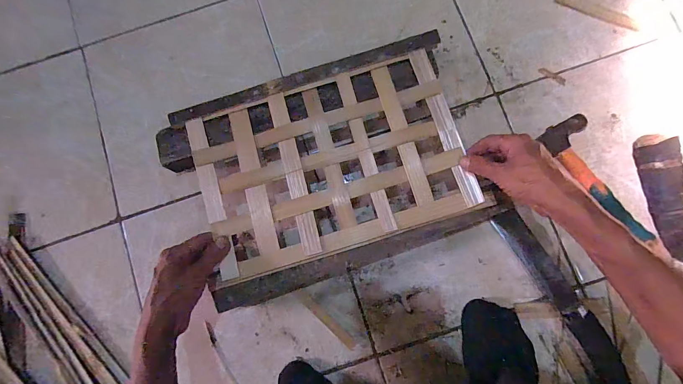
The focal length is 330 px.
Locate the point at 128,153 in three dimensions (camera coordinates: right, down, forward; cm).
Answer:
(-33.1, -6.0, 51.7)

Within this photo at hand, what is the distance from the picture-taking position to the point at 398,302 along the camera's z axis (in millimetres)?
477

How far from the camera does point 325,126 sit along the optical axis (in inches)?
17.96

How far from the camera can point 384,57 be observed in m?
0.461

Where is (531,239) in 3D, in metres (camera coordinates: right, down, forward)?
(0.268, 0.068, 0.470)

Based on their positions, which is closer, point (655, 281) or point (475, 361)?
point (655, 281)

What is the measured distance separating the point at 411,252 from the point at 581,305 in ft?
0.754

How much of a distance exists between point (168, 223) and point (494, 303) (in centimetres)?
49.2

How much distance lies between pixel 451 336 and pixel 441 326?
0.062 feet

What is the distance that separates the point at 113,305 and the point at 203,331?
0.464ft

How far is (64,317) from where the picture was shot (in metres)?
0.491

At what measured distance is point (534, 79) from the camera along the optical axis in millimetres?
512

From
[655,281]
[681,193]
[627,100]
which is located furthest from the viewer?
[627,100]

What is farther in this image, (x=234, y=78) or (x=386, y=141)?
(x=234, y=78)

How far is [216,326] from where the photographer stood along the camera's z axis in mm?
482

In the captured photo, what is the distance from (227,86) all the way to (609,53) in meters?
0.594

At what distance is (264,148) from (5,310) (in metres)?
0.451

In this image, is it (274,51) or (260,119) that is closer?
(260,119)

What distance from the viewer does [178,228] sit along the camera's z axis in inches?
20.06

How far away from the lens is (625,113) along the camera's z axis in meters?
0.493

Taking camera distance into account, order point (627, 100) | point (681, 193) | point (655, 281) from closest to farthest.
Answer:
point (655, 281) < point (681, 193) < point (627, 100)

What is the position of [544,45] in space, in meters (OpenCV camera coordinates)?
(0.315, -0.228, 0.517)

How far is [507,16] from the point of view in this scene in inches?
20.77
